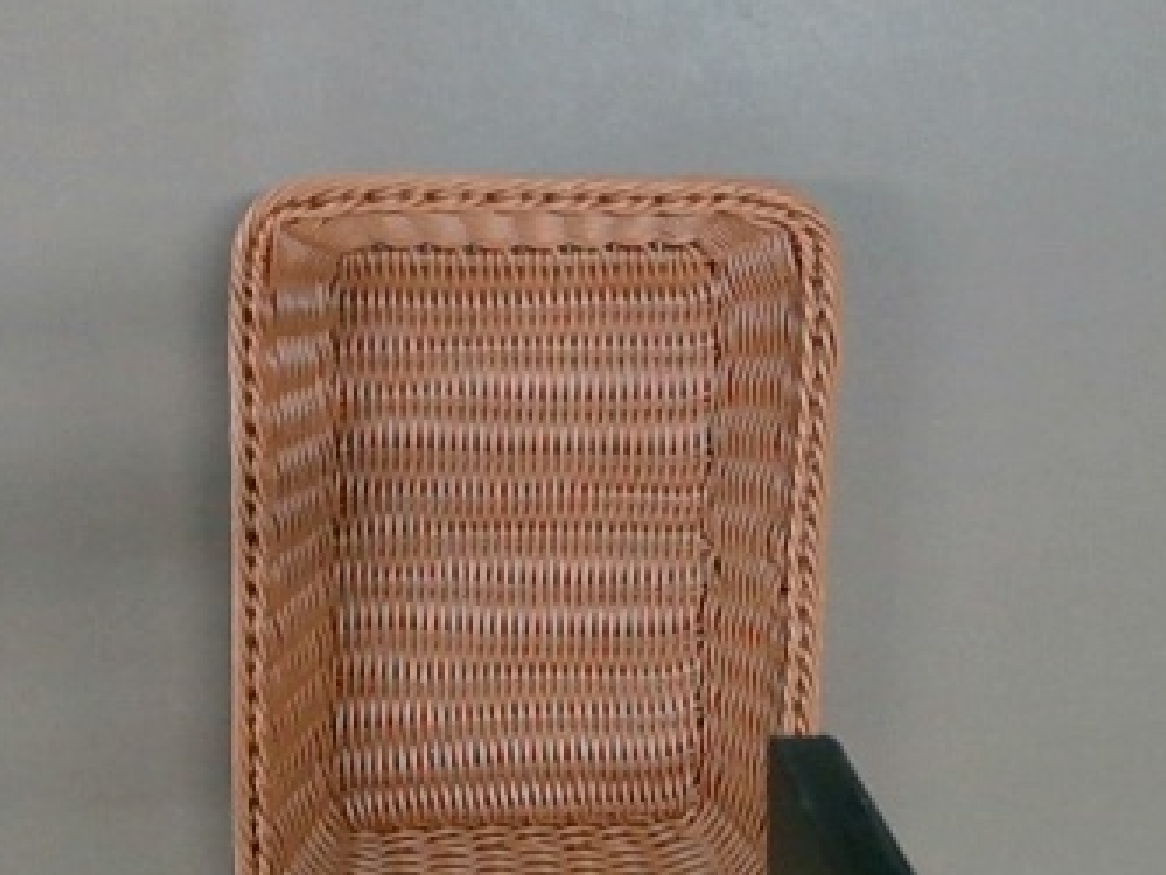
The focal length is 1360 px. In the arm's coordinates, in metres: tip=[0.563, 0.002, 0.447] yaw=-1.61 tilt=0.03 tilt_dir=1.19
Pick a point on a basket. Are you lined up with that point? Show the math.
Basket: pixel (533, 404)
Where the gripper would land: (458, 302)
Offset right in the picture ~ 0.033 m
Offset up in the picture ~ -0.046 m
Picture right, in the arm's axes = (cos(yaw), sin(yaw)) = (cos(-1.61), sin(-1.61)) = (-0.039, -0.999)
Picture up, in the arm's axes = (-sin(yaw), cos(yaw)) = (0.999, -0.039)
Move = offset right * picture right + offset up * picture up = 0.033 * (-0.039, -0.999) + (-0.046) * (0.999, -0.039) = (-0.047, -0.031) m
Target = tip + move = (0.563, 0.002) + (-0.047, -0.031) = (0.516, -0.029) m
Length of the move = sqrt((-0.047)**2 + (-0.031)**2) = 0.056 m
Lined up (within 0.02 m)? 0.056 >= 0.02, so no
